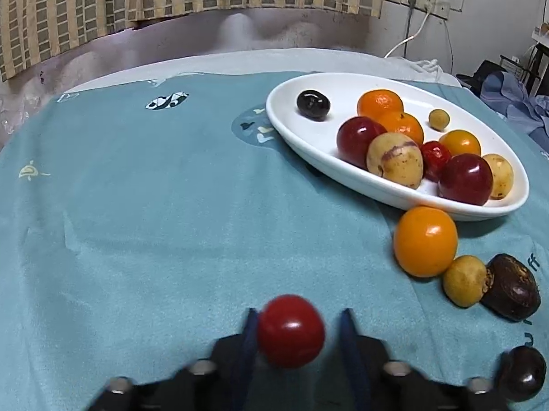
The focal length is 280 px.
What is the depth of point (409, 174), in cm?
14.8
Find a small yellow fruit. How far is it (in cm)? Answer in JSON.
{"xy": [465, 279], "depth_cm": 12.8}
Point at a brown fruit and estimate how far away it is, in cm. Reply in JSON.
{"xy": [510, 293], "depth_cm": 12.3}
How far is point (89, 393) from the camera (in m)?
0.085
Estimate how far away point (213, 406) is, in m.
0.063
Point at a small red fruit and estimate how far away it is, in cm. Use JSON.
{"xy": [290, 336], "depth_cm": 10.2}
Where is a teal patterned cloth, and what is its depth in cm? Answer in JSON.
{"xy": [140, 210], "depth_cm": 16.3}
